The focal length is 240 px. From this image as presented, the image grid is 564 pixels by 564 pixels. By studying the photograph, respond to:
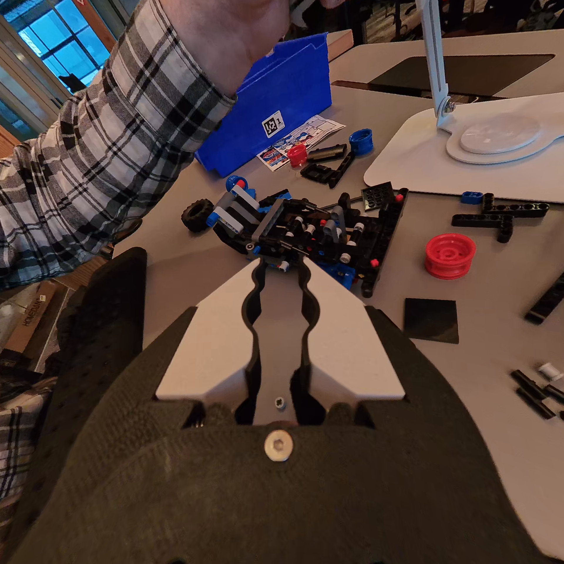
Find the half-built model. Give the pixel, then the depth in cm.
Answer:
[305,232], 20.4 cm

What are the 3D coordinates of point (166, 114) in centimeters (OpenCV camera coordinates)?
(-8.7, -12.5, 17.7)

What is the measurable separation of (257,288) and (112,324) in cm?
27.3

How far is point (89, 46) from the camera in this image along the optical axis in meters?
4.11

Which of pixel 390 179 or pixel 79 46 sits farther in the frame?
pixel 79 46

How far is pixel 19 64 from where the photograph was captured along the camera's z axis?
3.35 metres

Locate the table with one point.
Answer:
(435, 367)

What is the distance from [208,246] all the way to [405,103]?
376 millimetres

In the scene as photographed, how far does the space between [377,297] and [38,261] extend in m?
0.33

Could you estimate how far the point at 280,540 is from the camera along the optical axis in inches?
1.50

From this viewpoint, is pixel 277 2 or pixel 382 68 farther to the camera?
pixel 382 68

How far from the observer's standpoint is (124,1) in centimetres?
432.4

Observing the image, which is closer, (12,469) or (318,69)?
(12,469)

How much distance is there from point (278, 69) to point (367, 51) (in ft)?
1.19

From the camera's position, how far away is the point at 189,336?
80 millimetres

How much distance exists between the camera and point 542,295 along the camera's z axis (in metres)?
0.15

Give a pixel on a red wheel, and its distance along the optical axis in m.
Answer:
(450, 256), 0.184 m

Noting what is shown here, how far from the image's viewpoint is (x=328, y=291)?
0.10 metres

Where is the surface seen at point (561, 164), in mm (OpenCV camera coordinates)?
(236, -99, 200)

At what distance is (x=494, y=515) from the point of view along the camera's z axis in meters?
0.04
